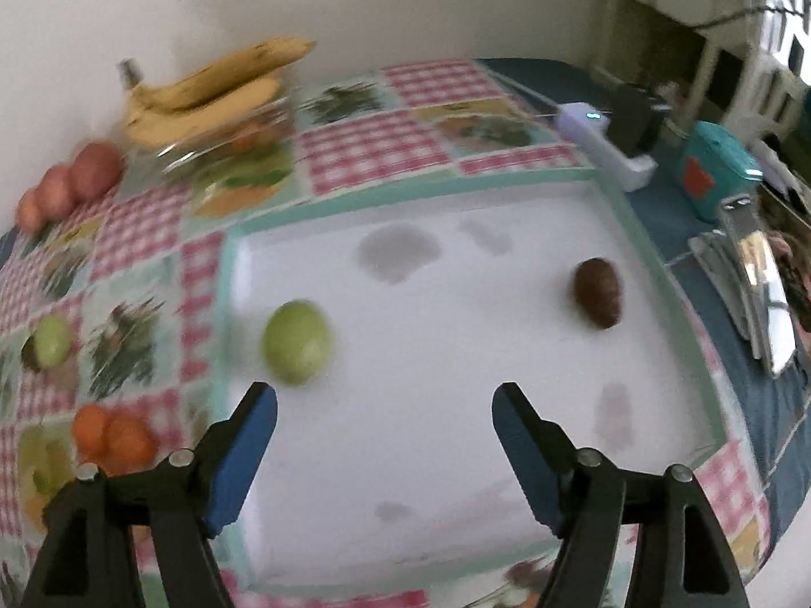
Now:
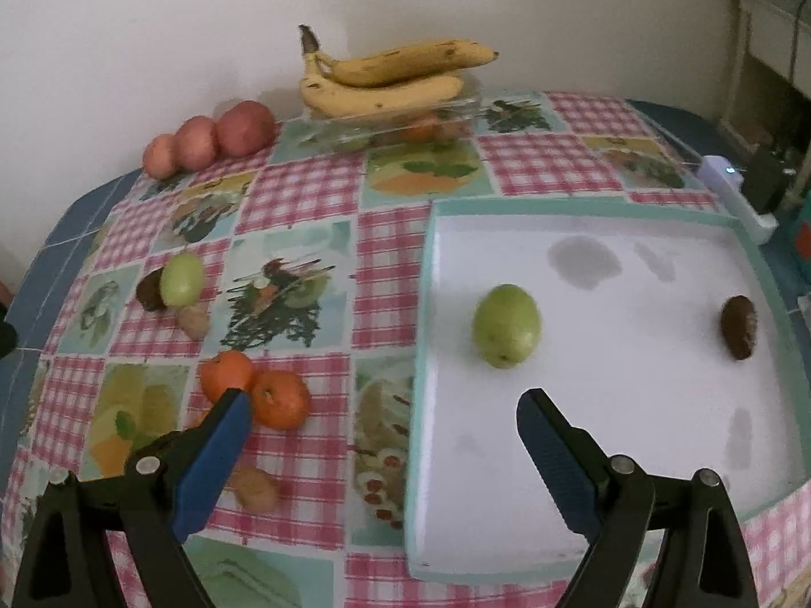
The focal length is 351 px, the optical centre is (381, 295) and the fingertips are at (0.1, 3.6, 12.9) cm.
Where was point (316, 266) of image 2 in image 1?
[150, 306]
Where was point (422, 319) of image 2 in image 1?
[218, 350]
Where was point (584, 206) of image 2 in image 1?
[398, 192]
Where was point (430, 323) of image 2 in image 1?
[228, 351]
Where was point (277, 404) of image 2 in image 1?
[127, 447]
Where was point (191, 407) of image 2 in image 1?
[77, 456]
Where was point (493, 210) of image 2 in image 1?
[294, 219]
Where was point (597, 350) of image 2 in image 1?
[408, 349]
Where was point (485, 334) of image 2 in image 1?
[269, 357]
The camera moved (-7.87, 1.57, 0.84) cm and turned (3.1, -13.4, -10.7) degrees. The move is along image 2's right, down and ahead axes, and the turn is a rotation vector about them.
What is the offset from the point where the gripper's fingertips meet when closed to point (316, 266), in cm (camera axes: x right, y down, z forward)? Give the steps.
Same point in image 1: (150, 306)
Lens distortion: too large to triangulate
Depth by eye ≈ 27.7 cm
Right of the camera = (x - centre x) · depth / focal length = (316 - 381) · 27.7 / 351 = -5.1 cm
Down from the camera = (y - centre y) · depth / focal length = (266 - 295) · 27.7 / 351 = -2.3 cm
Offset = (right, down, depth) - fingertips = (-5.1, -2.3, 27.7) - (0.1, 3.6, 12.9) = (-5.2, -5.9, 14.8) cm
Would the fingertips close on that exact spot? no
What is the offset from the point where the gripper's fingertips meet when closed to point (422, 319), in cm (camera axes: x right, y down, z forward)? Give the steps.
Same point in image 1: (218, 350)
Lens distortion: too large to triangulate
Depth by eye ≈ 19.6 cm
Right of the camera = (x - centre x) · depth / focal length = (422 - 381) · 19.6 / 351 = 2.3 cm
Down from the camera = (y - centre y) · depth / focal length = (319 - 295) · 19.6 / 351 = 1.3 cm
Offset = (right, down, depth) - fingertips = (2.3, 1.3, 19.6) - (0.1, 3.6, 12.9) = (2.2, -2.3, 6.7) cm
Would the fingertips close on that exact spot? no
